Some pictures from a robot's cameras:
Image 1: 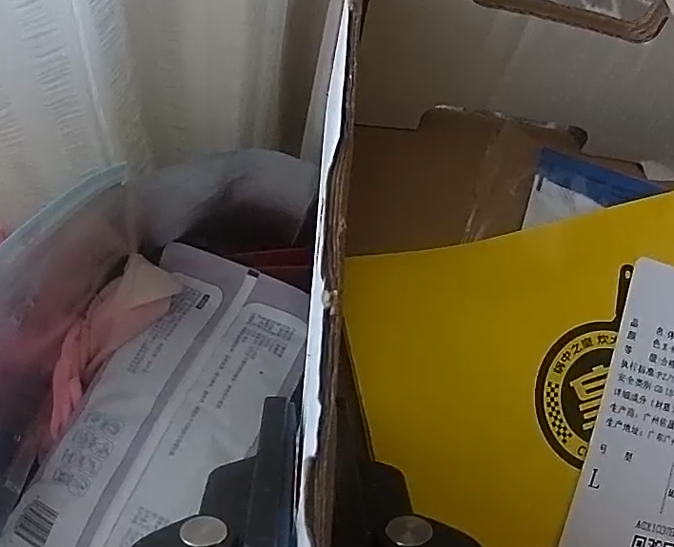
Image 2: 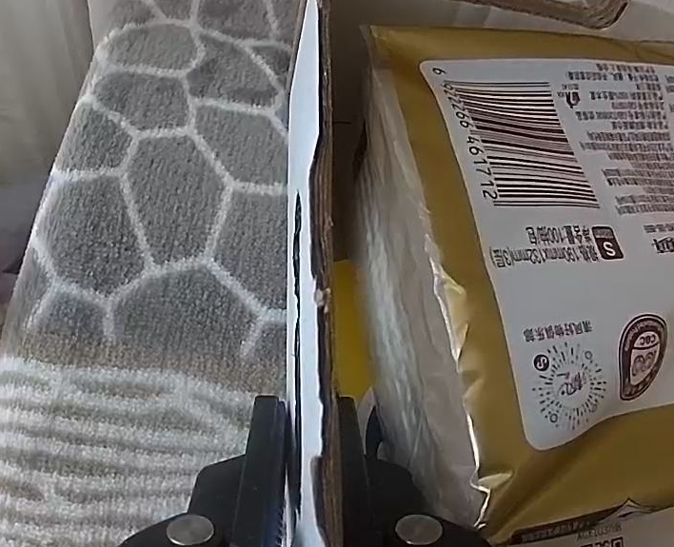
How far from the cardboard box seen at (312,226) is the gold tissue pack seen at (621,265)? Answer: around 5.6 cm
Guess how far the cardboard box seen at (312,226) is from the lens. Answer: around 8.0 cm
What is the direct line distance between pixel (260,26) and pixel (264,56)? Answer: around 1.2 cm
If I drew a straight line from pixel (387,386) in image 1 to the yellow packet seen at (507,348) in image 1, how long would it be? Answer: around 3.0 cm
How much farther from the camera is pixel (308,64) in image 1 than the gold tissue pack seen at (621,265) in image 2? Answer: 28.7 cm
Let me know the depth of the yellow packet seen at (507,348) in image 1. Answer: around 13.4 cm
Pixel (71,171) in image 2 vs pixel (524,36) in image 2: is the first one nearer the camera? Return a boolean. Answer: false
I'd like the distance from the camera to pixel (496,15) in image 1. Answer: around 12.5 cm
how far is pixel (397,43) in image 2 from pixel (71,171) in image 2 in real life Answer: around 9.3 cm
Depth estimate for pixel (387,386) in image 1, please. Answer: around 13.0 cm
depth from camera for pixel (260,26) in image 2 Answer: around 17.4 cm
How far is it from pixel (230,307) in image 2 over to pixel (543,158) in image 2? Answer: around 8.0 cm
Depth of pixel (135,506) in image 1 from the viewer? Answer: around 34.5 cm
